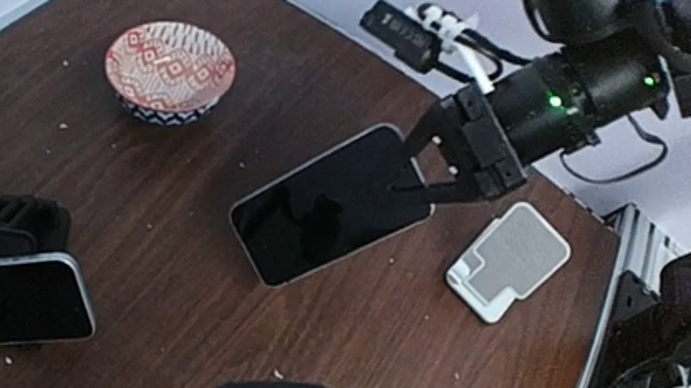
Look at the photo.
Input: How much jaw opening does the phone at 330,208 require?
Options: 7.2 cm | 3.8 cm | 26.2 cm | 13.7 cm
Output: 7.2 cm
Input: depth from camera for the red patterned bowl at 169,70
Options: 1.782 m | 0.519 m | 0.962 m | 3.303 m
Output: 0.519 m
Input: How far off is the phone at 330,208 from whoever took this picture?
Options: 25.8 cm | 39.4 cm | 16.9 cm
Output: 39.4 cm
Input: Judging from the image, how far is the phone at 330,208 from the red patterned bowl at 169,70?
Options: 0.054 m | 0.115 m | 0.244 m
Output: 0.244 m
